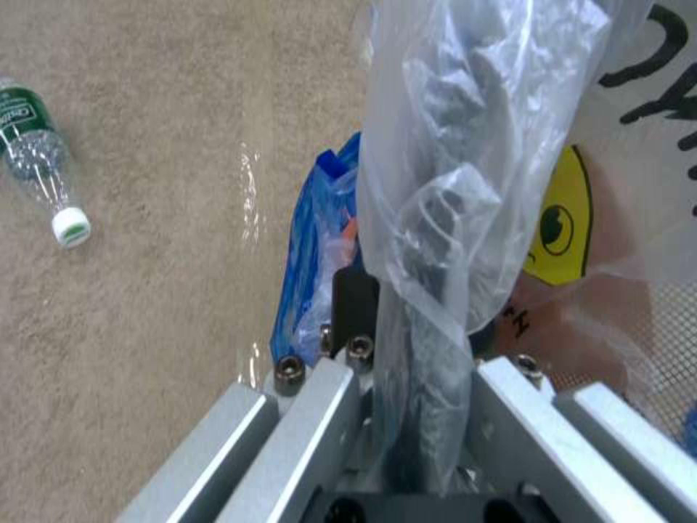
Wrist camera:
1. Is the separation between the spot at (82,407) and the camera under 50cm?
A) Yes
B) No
A
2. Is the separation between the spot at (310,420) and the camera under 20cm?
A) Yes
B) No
A
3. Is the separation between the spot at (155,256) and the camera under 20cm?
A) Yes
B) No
B
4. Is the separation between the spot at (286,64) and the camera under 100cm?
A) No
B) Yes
B
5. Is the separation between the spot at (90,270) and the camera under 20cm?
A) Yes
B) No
B
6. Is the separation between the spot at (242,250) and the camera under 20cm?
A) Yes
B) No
B
